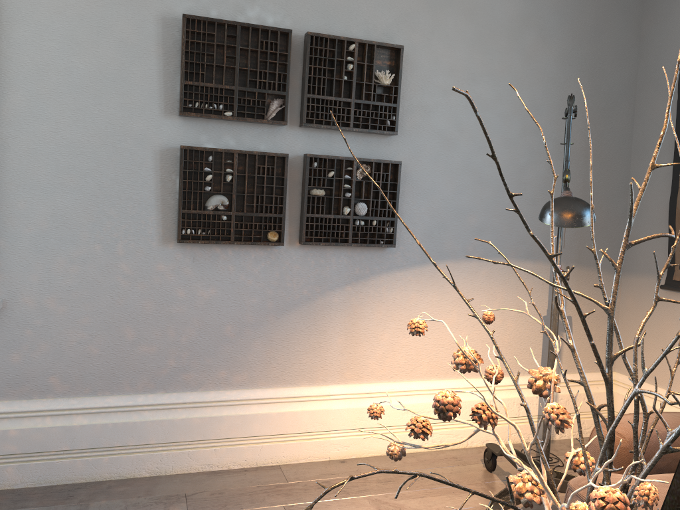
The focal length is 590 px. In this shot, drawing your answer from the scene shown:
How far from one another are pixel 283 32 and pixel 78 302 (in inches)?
57.3

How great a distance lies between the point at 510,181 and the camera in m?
3.08

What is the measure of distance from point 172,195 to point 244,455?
122 cm

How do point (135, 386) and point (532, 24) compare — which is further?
point (532, 24)

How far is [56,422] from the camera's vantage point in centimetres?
245

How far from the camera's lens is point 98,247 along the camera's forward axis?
8.14 feet

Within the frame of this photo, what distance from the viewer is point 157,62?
2.50 meters

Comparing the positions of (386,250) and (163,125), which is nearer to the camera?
(163,125)

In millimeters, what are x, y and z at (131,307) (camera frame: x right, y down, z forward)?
(-900, 244, 2539)

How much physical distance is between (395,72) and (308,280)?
1.07m

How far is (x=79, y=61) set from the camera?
2407 millimetres

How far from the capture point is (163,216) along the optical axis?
8.38 ft

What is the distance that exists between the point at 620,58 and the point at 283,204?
6.81 feet

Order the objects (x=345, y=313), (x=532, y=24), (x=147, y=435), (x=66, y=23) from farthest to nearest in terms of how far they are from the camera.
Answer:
(x=532, y=24)
(x=345, y=313)
(x=147, y=435)
(x=66, y=23)

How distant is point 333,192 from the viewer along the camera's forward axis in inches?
107

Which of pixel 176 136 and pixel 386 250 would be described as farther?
pixel 386 250

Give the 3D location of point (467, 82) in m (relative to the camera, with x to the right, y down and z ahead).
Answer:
(0.64, -0.85, 2.96)

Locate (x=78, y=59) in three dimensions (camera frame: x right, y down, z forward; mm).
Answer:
(-1070, -783, 2405)

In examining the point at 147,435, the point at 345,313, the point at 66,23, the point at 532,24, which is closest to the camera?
the point at 66,23

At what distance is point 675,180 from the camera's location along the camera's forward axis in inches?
118

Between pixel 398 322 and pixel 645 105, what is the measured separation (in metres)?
1.82

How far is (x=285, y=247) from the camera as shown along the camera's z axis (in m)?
2.73

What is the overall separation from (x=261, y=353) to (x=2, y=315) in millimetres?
1086
